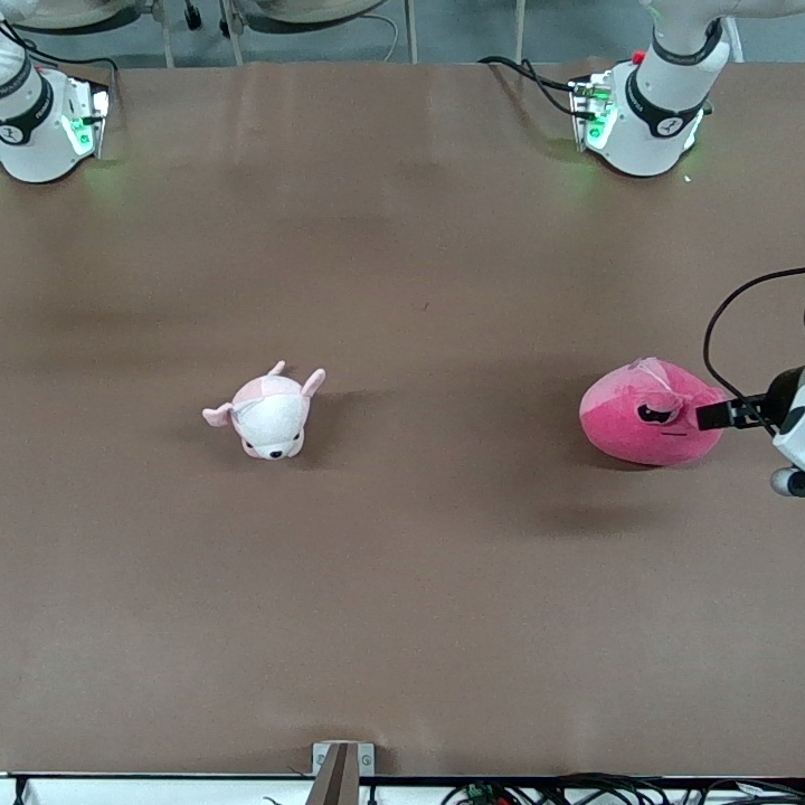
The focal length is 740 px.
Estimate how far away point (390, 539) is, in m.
1.062
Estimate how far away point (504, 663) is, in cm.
100.0
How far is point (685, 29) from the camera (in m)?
1.006
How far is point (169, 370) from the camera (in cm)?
116.3
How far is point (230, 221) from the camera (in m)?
1.257
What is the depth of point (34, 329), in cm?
119.5
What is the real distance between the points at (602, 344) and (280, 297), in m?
0.519
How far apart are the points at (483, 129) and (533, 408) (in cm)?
53.6
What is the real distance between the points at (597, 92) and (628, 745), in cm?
103.9
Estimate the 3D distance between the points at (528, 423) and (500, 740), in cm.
44.6
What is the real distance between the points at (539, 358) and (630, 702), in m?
0.507
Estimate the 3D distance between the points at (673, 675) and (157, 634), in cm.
70.4
